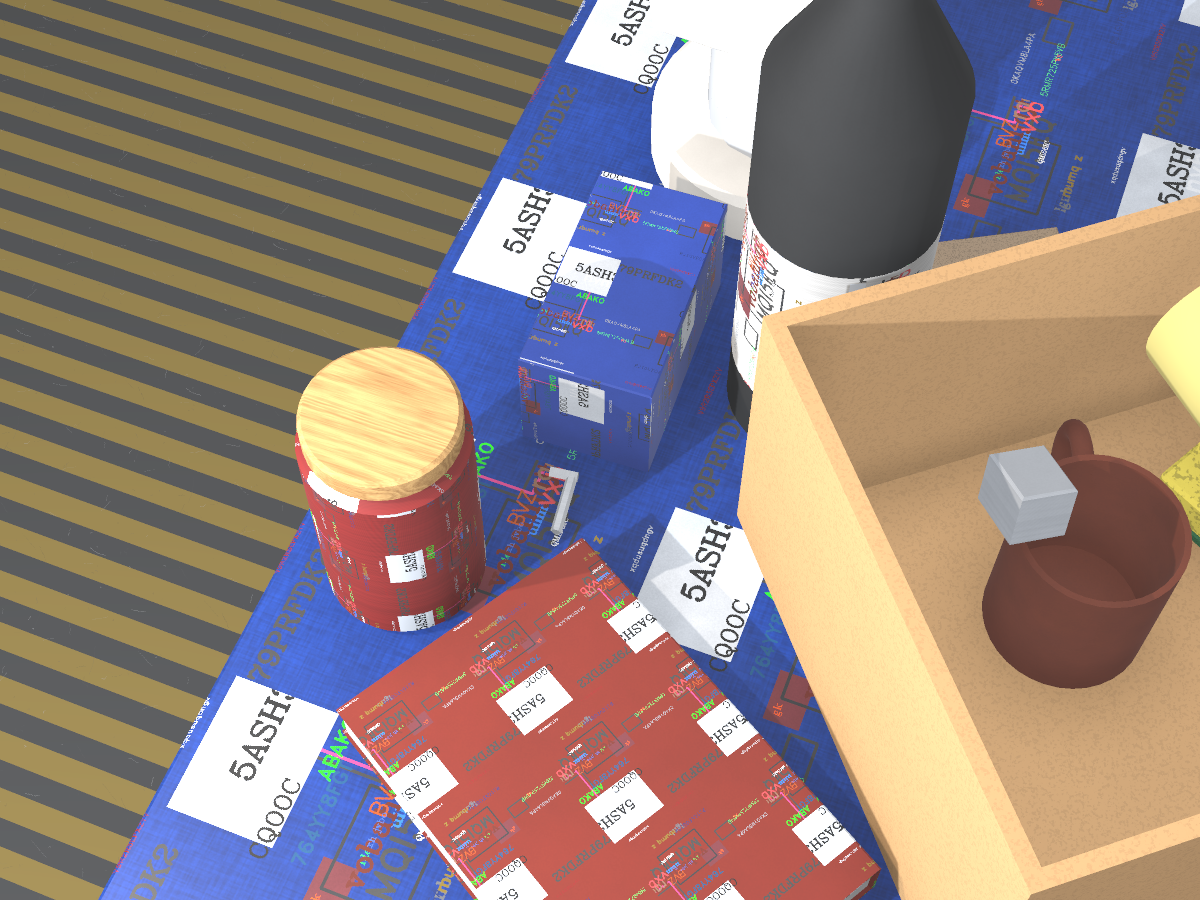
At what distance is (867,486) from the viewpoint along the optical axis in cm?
94.0

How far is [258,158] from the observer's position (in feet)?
6.185

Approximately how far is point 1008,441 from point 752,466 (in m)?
0.152

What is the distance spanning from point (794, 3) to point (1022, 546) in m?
0.275

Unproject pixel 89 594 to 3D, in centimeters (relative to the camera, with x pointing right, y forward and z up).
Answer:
(-44.0, 163.5, -12.5)

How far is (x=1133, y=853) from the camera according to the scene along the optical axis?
671 millimetres

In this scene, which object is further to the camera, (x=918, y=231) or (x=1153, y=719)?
(x=1153, y=719)

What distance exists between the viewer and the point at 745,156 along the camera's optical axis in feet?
3.308

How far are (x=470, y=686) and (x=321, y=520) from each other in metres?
0.104

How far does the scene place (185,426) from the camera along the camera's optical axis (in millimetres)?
1723

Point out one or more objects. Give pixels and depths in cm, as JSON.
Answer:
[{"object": "hex key", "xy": [564, 496], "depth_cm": 93.6}, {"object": "box", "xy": [622, 320], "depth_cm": 91.1}]

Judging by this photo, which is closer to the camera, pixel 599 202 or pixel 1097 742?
pixel 1097 742

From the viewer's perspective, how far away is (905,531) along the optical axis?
0.928 m

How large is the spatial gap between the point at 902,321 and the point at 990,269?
43mm

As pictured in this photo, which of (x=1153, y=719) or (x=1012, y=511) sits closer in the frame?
(x=1012, y=511)

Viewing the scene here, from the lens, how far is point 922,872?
791mm

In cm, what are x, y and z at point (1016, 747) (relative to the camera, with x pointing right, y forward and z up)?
(19.1, 87.0, -13.7)

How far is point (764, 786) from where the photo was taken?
2.744ft
